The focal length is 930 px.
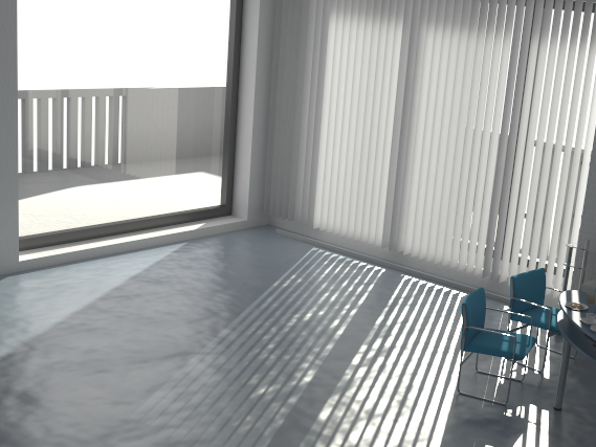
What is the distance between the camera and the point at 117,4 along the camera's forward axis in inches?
380

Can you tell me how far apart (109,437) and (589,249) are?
14.5 ft

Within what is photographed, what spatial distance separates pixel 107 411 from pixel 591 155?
4.81 m

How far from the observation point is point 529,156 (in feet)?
29.1

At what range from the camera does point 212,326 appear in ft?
26.2

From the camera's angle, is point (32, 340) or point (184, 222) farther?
point (184, 222)

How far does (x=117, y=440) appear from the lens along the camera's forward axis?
593cm

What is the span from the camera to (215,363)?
23.6ft

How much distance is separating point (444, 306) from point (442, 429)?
2.69 meters

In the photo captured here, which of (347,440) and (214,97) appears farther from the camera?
(214,97)

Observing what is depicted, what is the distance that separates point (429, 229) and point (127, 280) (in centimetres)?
311

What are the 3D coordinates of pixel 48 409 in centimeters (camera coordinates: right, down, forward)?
(-163, 123, 629)

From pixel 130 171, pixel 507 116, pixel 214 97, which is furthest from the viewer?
pixel 214 97

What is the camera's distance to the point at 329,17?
33.5 feet

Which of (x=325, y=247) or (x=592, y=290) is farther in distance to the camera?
(x=325, y=247)

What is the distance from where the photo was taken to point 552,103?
28.1 feet

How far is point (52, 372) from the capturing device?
688 centimetres

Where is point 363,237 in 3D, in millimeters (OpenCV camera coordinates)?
(740, 153, 10379)

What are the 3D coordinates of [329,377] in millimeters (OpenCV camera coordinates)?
(240, 1173, 7063)

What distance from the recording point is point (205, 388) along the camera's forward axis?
6.74m

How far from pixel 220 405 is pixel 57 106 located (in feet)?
13.7

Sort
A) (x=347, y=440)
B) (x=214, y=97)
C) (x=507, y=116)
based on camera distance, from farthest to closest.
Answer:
(x=214, y=97), (x=507, y=116), (x=347, y=440)

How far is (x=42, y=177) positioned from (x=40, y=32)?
54.8 inches
